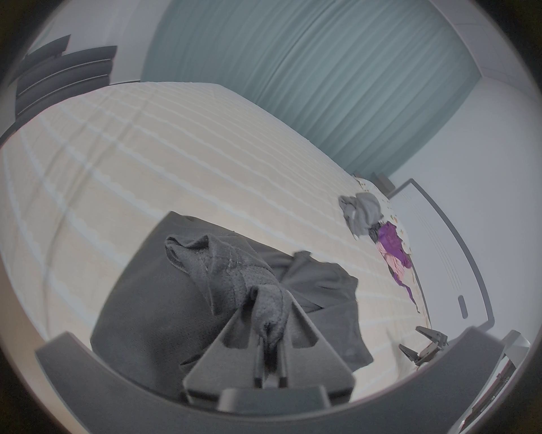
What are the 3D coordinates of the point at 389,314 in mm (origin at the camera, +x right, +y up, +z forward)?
(388, -318, 337)

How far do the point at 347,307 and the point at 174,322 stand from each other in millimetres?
264

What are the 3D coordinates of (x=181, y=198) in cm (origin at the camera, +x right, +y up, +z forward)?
(-14.1, 3.0, 21.0)

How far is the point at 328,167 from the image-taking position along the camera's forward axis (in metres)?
0.87

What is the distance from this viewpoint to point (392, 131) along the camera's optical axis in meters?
1.11

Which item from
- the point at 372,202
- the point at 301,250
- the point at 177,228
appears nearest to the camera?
the point at 177,228

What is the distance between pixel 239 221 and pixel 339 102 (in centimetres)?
153.5

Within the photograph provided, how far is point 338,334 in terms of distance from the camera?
0.590 ft

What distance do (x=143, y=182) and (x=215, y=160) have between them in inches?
6.42

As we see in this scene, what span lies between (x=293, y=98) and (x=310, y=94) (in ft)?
0.52

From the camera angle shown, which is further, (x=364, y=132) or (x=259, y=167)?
(x=364, y=132)

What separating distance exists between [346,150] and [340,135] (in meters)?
0.18

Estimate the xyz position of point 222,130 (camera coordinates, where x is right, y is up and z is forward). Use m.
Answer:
(-0.150, 0.274, 0.411)

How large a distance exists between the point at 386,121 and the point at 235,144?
63.50 inches

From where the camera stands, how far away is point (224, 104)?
2.008ft

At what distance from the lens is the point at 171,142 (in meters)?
0.26

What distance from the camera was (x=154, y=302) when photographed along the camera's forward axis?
0.337 feet

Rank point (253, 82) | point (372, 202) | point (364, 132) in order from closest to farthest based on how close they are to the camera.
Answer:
point (372, 202) < point (253, 82) < point (364, 132)

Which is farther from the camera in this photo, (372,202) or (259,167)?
(372,202)

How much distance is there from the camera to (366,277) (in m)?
0.38

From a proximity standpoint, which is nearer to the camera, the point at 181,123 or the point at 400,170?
the point at 181,123

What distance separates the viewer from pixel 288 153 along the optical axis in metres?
0.60

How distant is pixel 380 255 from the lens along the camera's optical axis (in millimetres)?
552
